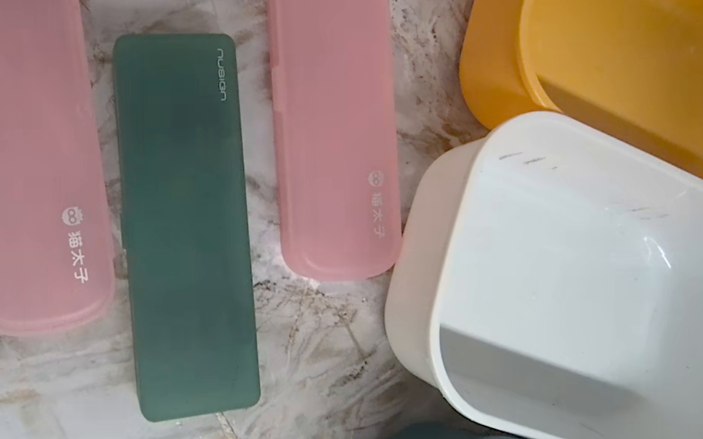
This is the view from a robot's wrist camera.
> Hey, which is nearer the camera, point x=29, y=228 or point x=236, y=152?
point x=29, y=228
> Range to point x=584, y=15?
44.1 cm
> Which sits in front relative to the camera, point x=196, y=424 or point x=648, y=130?
point x=196, y=424
> ok so point x=499, y=96 and point x=68, y=57, which one is further away from the camera in this shot
point x=499, y=96
> What's the as-the-crow-flies distance from point x=29, y=228 to point x=68, y=57?
8.9 cm
